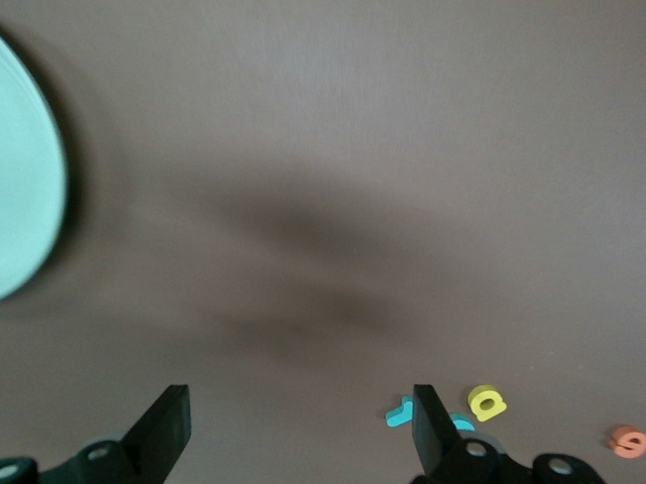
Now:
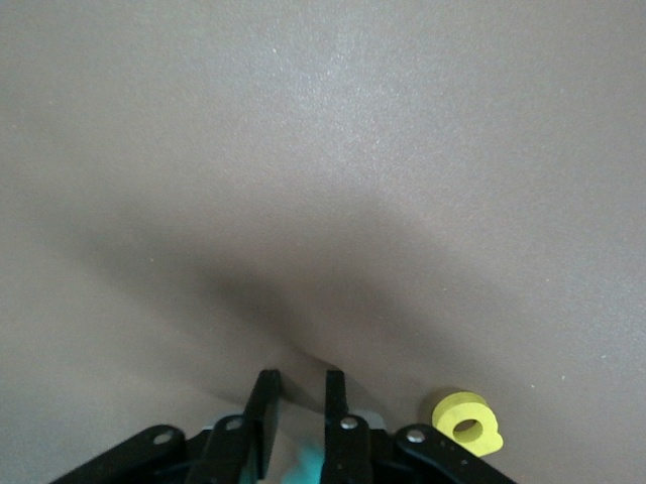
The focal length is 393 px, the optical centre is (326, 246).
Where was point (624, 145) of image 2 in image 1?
[539, 254]
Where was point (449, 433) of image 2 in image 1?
[478, 407]
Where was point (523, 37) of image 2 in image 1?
[478, 217]
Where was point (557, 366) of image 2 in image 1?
[528, 363]
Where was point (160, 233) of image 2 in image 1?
[315, 345]
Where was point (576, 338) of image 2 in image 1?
[535, 347]
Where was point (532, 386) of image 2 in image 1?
[517, 375]
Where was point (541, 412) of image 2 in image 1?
[524, 386]
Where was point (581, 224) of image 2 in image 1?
[526, 294]
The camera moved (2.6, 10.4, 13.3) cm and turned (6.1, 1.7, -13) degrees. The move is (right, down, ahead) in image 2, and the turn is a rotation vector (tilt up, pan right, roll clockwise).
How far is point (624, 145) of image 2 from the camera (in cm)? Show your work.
Same point in image 1: (539, 254)
Lens distortion: small
With the camera's turn undone = (539, 254) rotated by (-6.1, -1.7, 13) degrees = (515, 342)
Shift in y = 342 - 145 = 197 px
Pixels from centre = 342 - 246 = 96 px
Depth = (focal length * move down - pixels from centre * move ahead) / shift = (393 * 10.4 - 96 * 13.3) / 197 = (4087.2 - 1276.8) / 197 = 2810.4 / 197 = 14.3 cm
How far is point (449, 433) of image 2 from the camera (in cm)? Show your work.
Same point in image 1: (478, 407)
Lens distortion: small
With the camera's turn undone = (478, 407) rotated by (-6.1, -1.7, 13) degrees = (426, 487)
Shift in y = 487 - 433 = 54 px
Pixels from centre = 487 - 246 = 241 px
Depth = (focal length * move down - pixels from centre * move ahead) / shift = (393 * 10.4 - 241 * 13.3) / 54 = (4087.2 - 3205.3) / 54 = 881.9 / 54 = 16.3 cm
